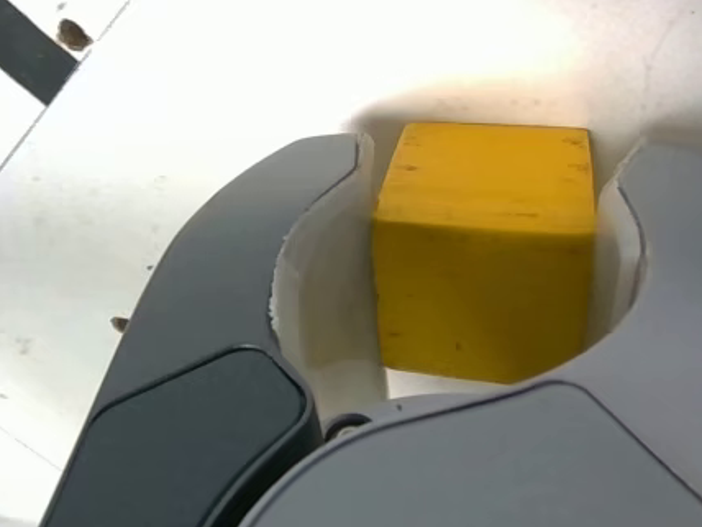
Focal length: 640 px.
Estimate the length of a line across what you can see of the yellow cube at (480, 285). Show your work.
True span ~ 5.4 cm
Edge pixels: (476, 380), (489, 124)
Span in the image = sqrt((489 - 476)**2 + (380 - 124)**2) = 256 px
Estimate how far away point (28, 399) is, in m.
0.260
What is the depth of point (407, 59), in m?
0.139
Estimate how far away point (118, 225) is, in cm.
19.0
